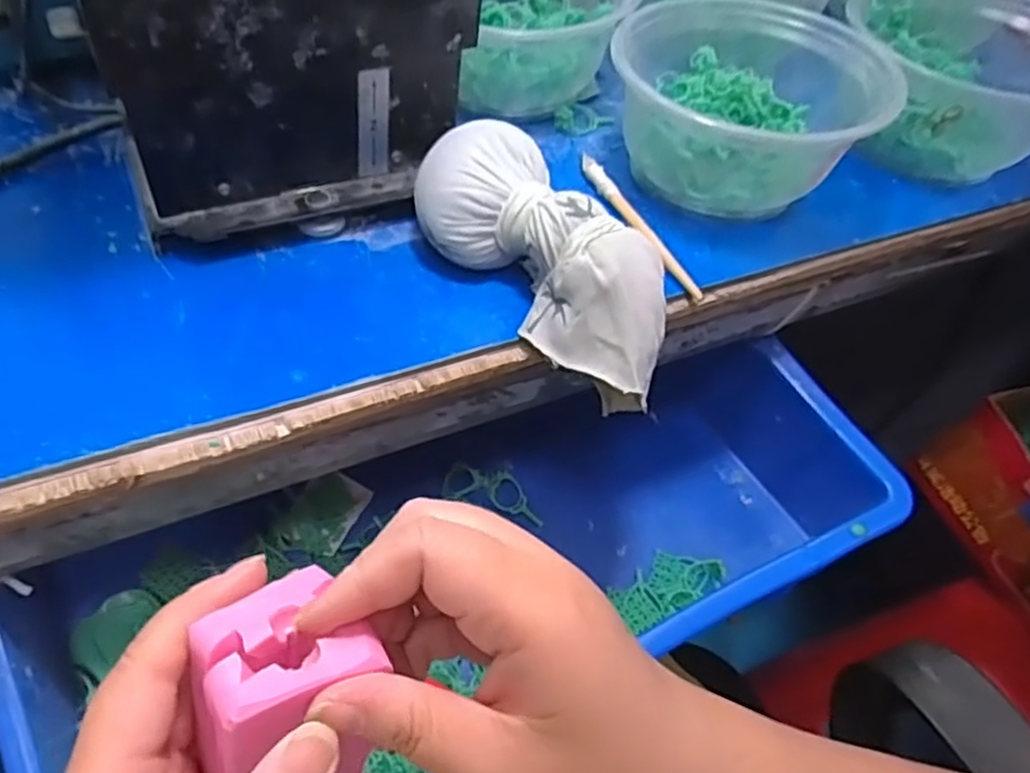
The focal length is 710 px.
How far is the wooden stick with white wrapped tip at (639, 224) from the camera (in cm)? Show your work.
Endpoints: (581, 156), (700, 304)
Actual size: about 9.5 cm
Size in pixels = sqrt((700 - 581)^2 + (304 - 156)^2) = 190 px
Depth = focal length * actual size / size in pixels = 710 * 9.5 / 190 = 35.5 cm
